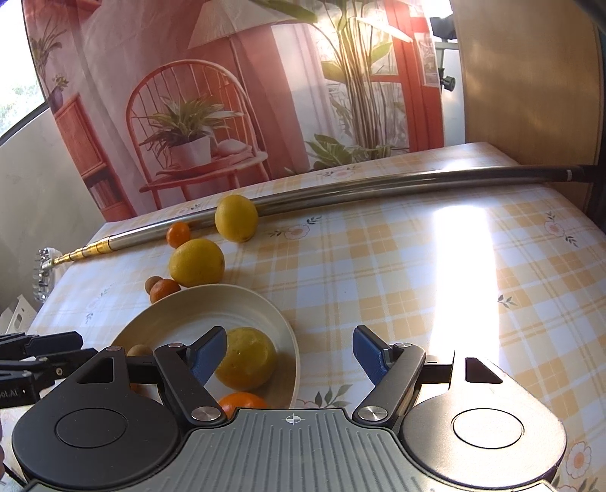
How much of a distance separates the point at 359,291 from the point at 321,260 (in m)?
0.06

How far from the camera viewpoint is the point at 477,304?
0.647 feet

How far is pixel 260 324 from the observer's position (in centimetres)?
23.5

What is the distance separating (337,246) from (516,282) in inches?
7.55

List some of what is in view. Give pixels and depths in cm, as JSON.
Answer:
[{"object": "cream bowl", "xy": [197, 310], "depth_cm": 26.5}, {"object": "long metal pole", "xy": [379, 185], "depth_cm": 34.3}, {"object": "yellow citrus", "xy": [248, 357], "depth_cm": 17.8}]

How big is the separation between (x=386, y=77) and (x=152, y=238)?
635 mm

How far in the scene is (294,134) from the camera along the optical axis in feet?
2.33

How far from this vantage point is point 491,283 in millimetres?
206

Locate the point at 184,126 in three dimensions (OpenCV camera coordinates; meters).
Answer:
(-0.306, -0.397, 0.706)

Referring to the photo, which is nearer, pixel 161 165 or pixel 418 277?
pixel 418 277

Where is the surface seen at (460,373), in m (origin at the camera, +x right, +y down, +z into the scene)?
(0.049, 0.032, 0.067)

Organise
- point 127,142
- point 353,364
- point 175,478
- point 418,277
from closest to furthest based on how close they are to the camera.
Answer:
point 175,478, point 353,364, point 418,277, point 127,142

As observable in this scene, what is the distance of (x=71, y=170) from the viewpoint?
37.12 inches

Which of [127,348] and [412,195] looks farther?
[412,195]

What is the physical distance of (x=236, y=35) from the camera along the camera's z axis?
52.2cm

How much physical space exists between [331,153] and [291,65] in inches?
10.51

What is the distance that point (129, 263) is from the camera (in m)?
0.41

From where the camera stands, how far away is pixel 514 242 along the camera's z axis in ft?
0.76
